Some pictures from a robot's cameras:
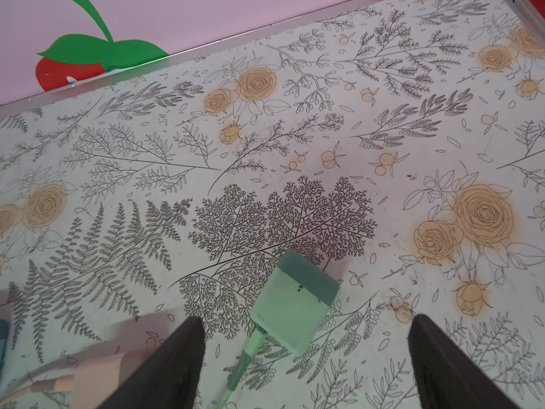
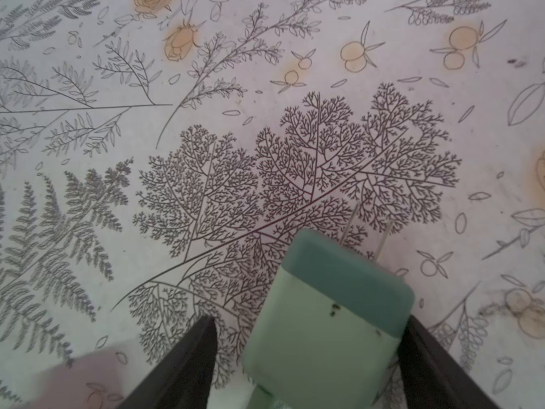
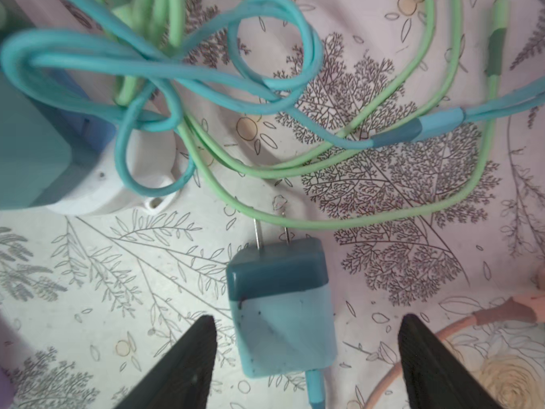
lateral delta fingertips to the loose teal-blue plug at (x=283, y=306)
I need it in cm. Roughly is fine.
Left by 1 cm

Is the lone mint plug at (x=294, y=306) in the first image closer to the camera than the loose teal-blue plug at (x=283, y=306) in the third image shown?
No

